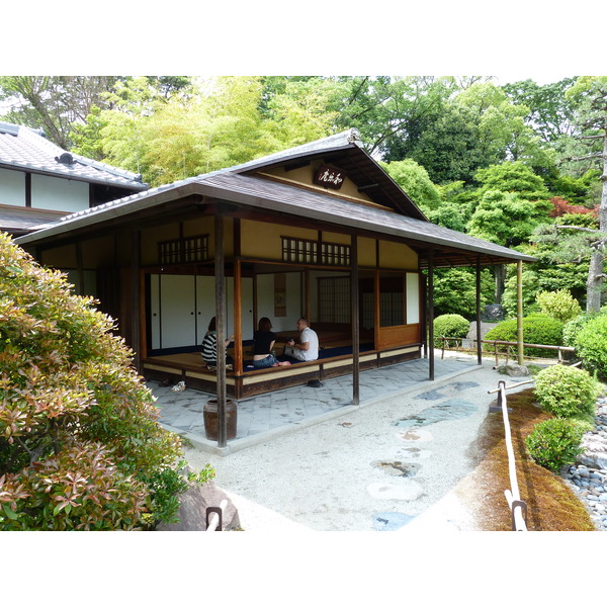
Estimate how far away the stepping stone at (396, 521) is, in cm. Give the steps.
Edges: (373, 518), (413, 518)
Actual size ≈ 31.8 cm
Size in the image = 413 - 373 = 40 px
Focal length ≈ 440 px
Depth = focal length * actual size / size in the image = 440 * 31.8 / 40 = 349.8 cm
